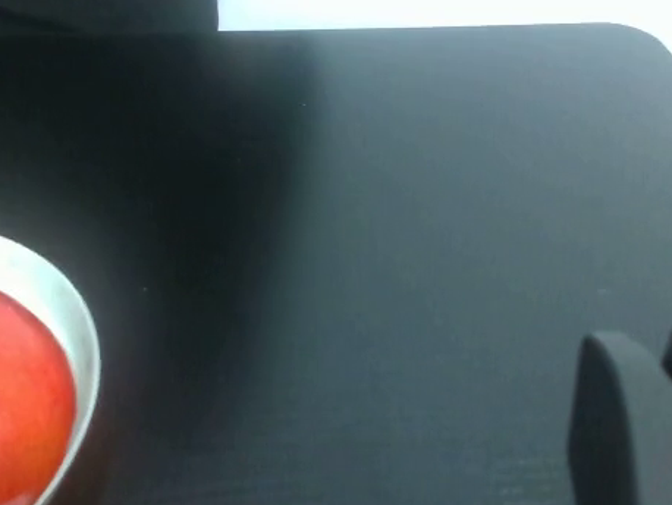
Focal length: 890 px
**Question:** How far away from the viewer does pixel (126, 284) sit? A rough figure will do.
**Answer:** 0.39m

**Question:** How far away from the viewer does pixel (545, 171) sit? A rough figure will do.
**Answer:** 0.48m

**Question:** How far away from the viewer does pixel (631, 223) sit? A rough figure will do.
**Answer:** 0.44m

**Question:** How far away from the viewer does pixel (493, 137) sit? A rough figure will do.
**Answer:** 0.50m

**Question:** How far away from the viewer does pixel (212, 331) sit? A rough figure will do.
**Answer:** 0.37m

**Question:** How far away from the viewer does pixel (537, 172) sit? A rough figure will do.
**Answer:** 0.48m

